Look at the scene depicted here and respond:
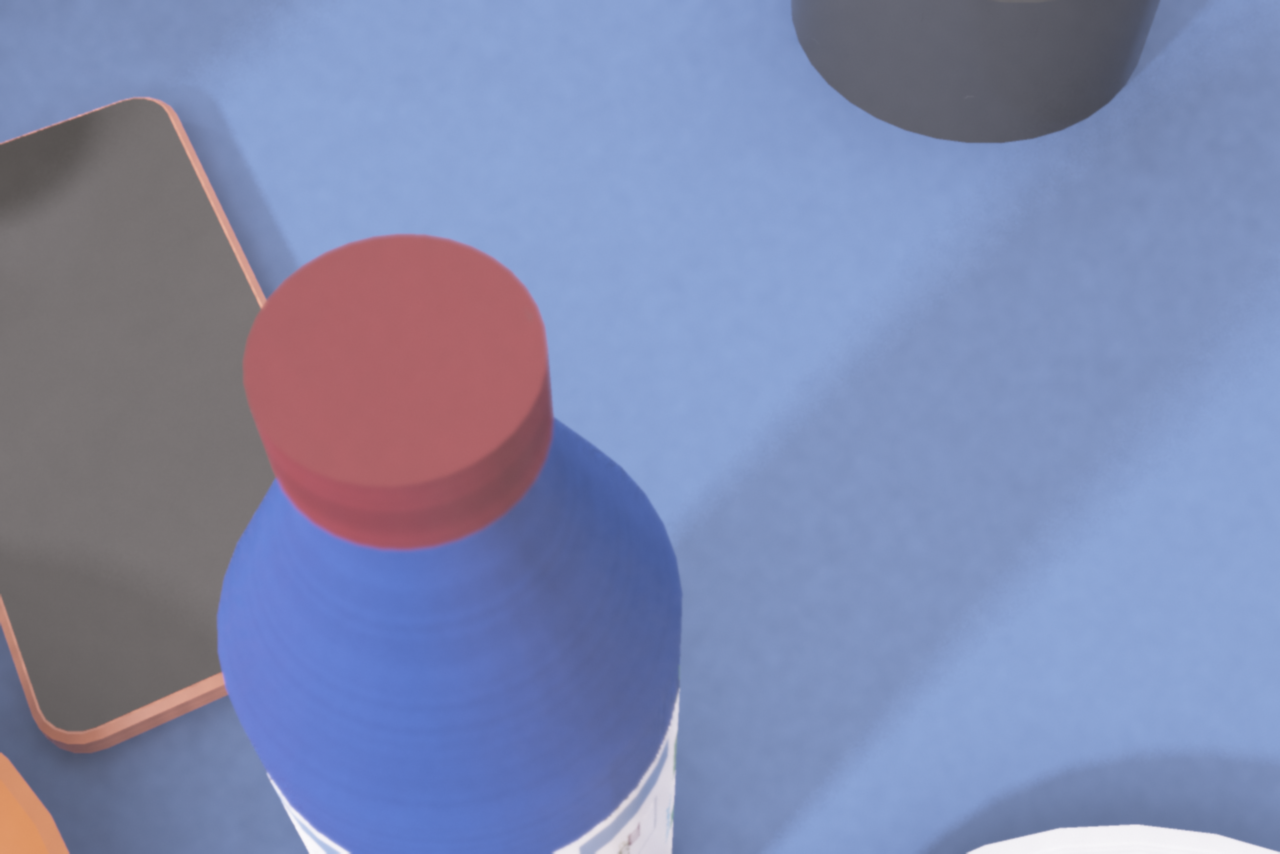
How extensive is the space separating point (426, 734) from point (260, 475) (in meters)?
0.186

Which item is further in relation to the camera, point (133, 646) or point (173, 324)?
point (173, 324)

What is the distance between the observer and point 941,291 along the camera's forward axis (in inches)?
15.86

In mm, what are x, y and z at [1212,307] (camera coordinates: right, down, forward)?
(134, -28, 400)

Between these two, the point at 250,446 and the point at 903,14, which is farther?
the point at 903,14

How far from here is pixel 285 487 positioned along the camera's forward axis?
0.172 m

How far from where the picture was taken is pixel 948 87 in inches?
16.19

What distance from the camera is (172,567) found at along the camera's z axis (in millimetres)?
356

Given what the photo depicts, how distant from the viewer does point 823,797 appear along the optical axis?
0.338 meters

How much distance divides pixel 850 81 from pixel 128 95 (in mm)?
183

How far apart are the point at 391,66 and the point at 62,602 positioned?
166 mm

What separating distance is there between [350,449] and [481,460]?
0.013 meters

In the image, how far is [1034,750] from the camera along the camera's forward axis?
34.3 cm

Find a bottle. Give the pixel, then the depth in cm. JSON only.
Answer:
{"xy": [444, 576], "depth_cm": 18.0}

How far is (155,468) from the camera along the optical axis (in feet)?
1.208

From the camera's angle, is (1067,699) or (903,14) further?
(903,14)

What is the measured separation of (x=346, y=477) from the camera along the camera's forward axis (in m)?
0.161

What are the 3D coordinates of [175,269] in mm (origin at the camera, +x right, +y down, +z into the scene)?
(-108, -37, 396)
